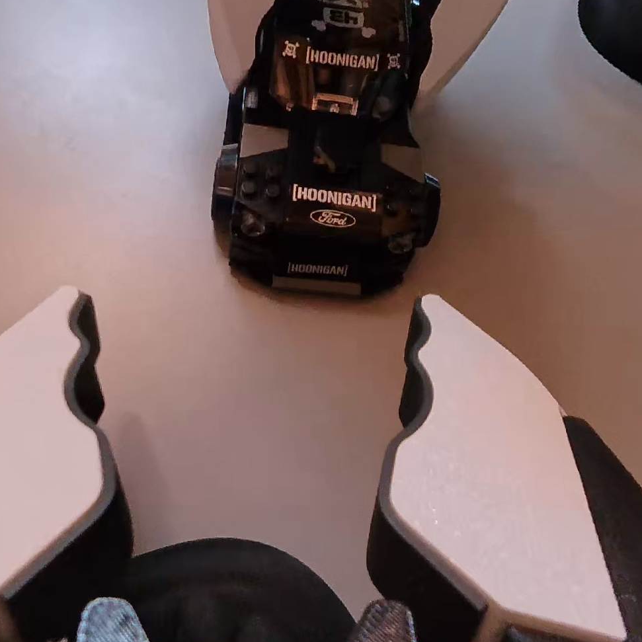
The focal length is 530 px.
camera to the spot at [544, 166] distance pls 24.9 centimeters.
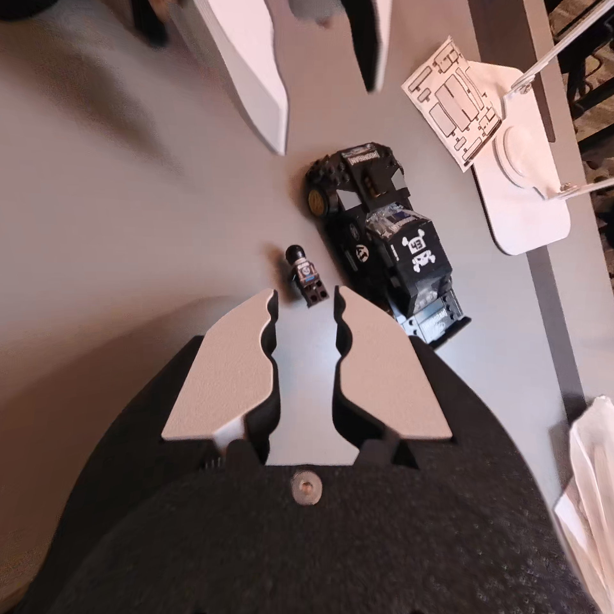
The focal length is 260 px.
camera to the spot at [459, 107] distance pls 26.6 centimeters.
